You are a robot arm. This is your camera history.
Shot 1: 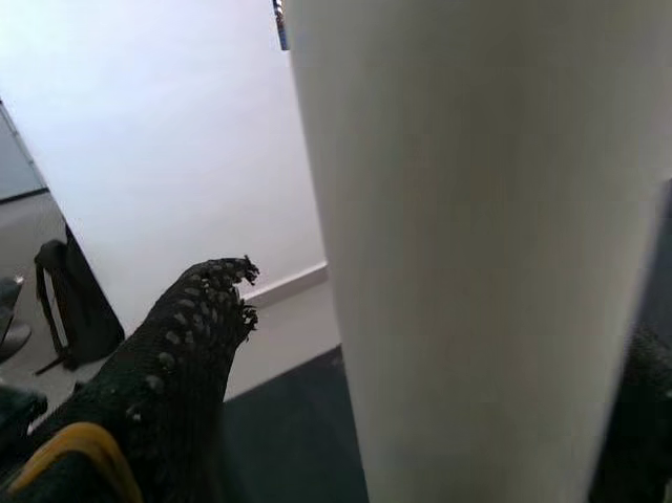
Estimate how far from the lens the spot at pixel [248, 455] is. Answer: 26.4 cm
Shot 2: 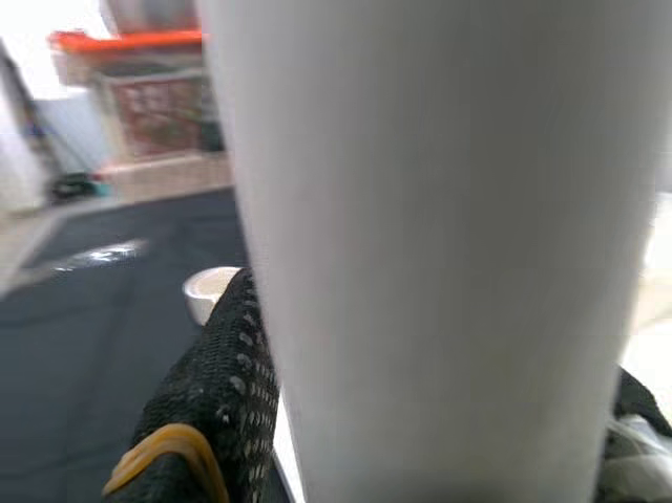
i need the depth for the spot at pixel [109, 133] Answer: 101.8 cm
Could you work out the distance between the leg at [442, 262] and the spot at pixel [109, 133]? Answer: 115.4 cm
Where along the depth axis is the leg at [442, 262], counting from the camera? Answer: 5.1 cm
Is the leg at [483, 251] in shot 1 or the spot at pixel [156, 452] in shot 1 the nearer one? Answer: the leg at [483, 251] in shot 1
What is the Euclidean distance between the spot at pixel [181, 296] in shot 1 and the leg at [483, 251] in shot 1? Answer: 6.1 cm
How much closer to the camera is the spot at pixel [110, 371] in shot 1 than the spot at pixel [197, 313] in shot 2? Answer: 34.2 cm
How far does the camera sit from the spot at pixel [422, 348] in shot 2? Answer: 5.6 cm
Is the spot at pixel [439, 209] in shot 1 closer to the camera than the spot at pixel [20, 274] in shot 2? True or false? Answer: true
